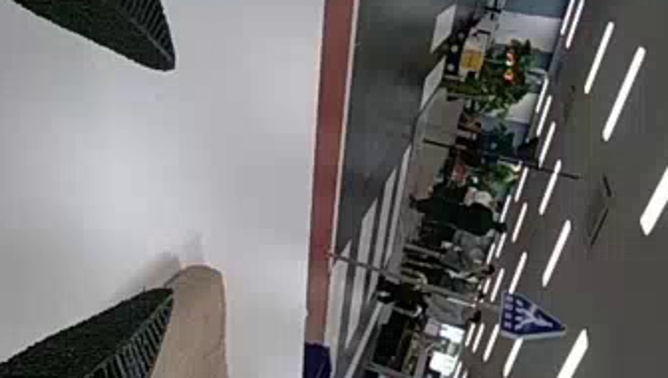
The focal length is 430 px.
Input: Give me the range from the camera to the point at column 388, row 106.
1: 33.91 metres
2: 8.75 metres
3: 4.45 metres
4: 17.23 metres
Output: 3
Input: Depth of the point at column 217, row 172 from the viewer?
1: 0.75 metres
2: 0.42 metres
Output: 2
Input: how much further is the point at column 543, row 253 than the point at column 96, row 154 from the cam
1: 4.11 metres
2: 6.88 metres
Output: 2
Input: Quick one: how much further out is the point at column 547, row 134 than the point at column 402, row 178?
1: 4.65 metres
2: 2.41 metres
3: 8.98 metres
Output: 2
